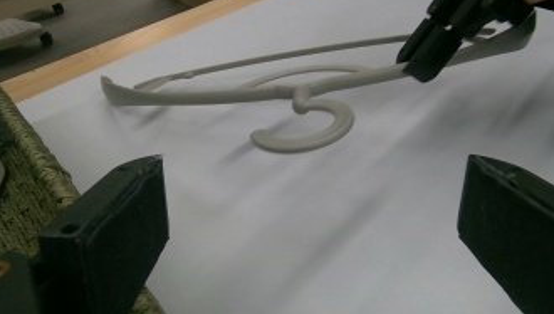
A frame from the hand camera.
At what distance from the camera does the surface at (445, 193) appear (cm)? 28.8cm
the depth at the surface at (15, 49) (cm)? 162.0cm
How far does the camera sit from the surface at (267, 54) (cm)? 43.8cm
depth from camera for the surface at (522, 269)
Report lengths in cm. 7.6cm
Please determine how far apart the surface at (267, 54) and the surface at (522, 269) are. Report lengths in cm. 39.5cm
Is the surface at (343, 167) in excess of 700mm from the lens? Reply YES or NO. NO
